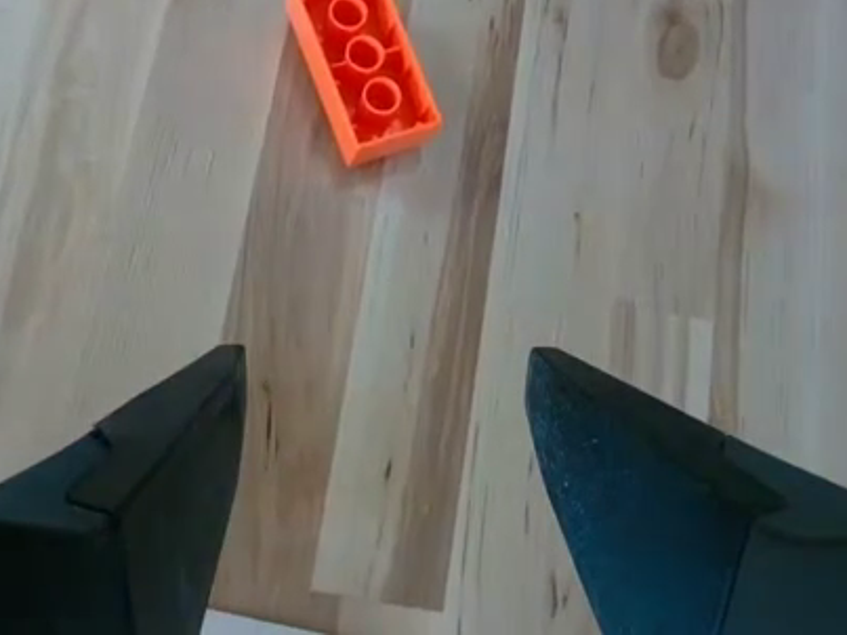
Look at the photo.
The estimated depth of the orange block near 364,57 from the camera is 236 mm.
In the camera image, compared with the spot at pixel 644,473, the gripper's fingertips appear higher.
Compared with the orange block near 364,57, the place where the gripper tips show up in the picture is lower.
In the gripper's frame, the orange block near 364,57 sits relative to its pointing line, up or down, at 42 mm up.
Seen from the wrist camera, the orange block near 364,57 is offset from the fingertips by 1 mm left.
